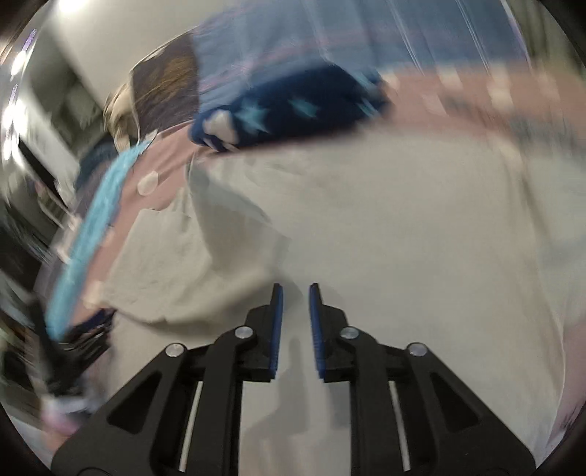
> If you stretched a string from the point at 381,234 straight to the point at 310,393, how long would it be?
approx. 0.117 m
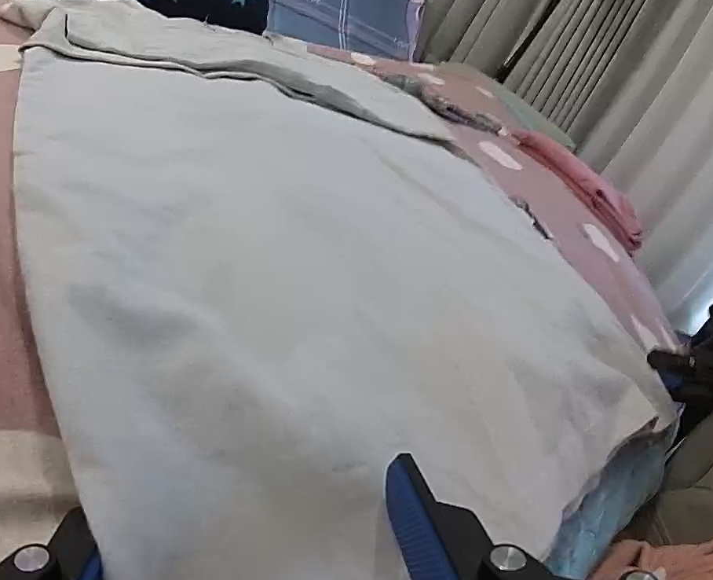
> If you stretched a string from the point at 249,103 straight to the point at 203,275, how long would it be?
approx. 0.203 m
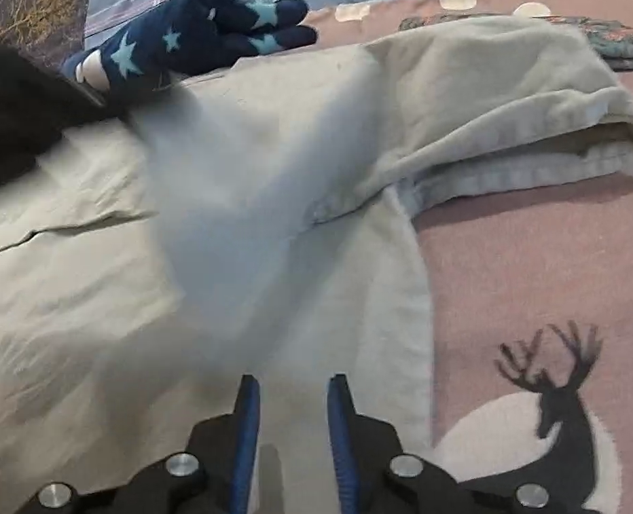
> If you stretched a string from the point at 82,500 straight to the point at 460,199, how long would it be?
approx. 0.180 m
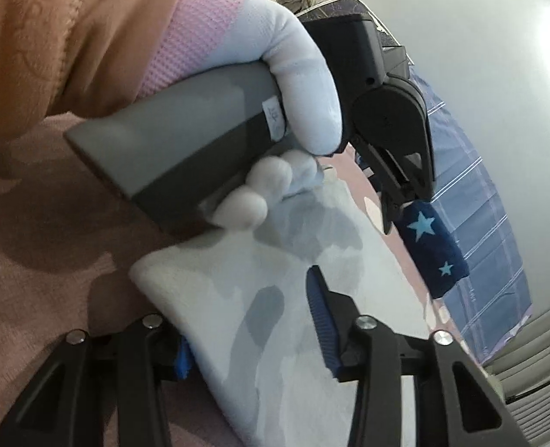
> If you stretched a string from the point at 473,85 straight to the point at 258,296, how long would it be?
approx. 1.418 m
